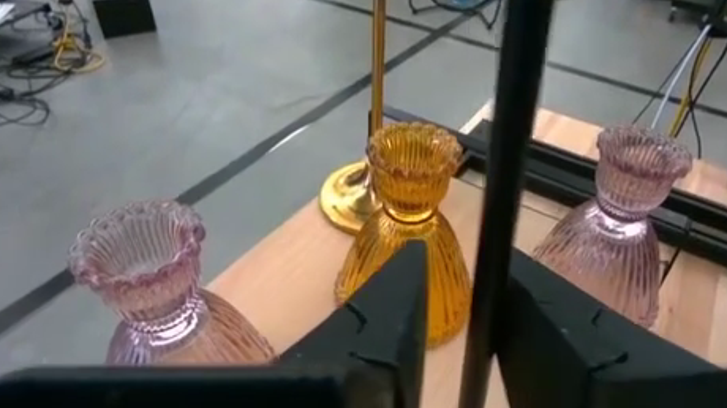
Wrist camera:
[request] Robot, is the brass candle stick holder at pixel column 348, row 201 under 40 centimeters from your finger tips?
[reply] yes
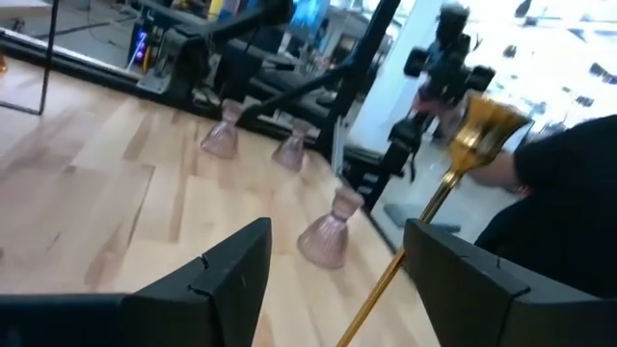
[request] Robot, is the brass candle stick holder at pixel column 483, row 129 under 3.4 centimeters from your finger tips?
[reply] no
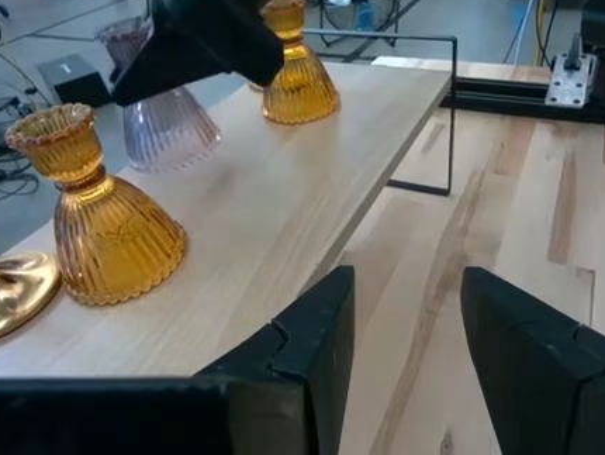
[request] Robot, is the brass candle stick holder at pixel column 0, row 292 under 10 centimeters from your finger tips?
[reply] no
